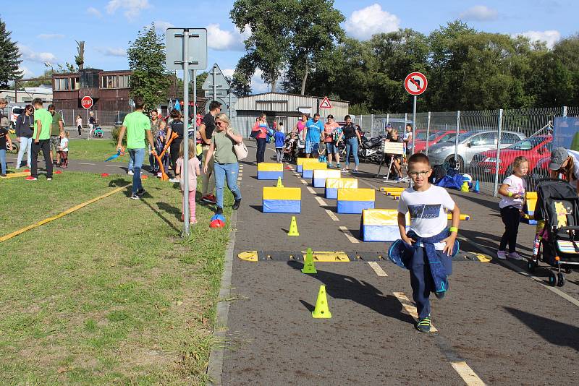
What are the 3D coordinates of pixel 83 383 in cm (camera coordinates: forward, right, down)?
(411, -142, 132)

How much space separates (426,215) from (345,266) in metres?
2.58

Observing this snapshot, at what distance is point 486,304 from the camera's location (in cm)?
628

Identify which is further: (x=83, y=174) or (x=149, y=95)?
(x=149, y=95)

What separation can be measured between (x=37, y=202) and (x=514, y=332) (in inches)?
393

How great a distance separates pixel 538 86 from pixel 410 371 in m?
71.5

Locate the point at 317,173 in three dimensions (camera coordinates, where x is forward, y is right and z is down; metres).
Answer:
(16.58, 0.78, -0.55)

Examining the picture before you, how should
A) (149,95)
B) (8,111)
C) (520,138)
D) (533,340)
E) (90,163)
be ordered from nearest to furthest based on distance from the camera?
(533,340) → (520,138) → (90,163) → (149,95) → (8,111)

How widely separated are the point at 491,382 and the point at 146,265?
172 inches

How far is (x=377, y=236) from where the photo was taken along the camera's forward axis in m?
9.42

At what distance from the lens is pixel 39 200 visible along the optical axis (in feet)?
40.8

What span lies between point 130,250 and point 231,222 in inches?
109

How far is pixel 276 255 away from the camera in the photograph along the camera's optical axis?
8.19 m

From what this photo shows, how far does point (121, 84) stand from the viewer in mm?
74188

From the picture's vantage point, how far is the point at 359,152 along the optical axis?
27.8m

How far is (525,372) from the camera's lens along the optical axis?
4566 millimetres

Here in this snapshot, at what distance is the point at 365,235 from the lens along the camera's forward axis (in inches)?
370

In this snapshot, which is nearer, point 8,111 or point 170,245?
point 170,245

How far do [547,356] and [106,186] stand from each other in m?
12.4

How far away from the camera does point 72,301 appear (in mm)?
5875

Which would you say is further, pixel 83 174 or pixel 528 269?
pixel 83 174

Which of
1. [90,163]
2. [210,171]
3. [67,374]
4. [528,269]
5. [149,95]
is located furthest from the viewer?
[149,95]

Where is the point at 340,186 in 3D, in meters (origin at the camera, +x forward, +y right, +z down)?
(14.45, 1.24, -0.15)
